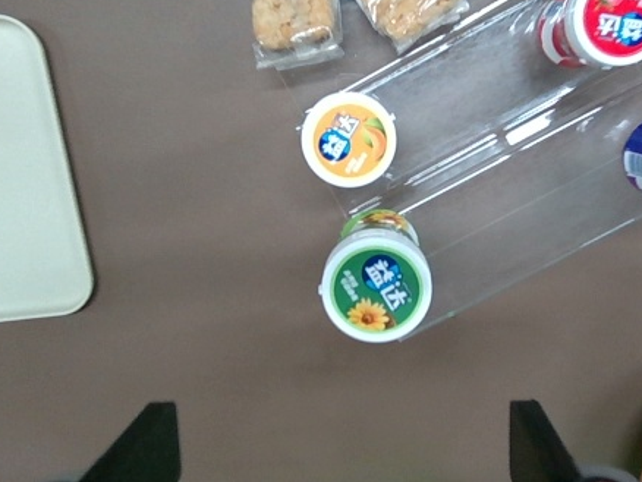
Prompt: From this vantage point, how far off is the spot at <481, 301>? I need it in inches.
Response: approx. 20.1 inches

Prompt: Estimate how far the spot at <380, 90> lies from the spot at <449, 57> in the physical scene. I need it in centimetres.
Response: approx. 6.4 centimetres

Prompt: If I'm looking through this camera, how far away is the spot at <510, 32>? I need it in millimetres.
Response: approx. 447 millimetres

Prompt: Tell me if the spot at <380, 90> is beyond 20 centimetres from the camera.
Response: yes

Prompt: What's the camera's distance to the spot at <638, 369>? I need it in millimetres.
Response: approx. 508 millimetres

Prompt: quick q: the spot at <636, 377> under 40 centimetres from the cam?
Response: no

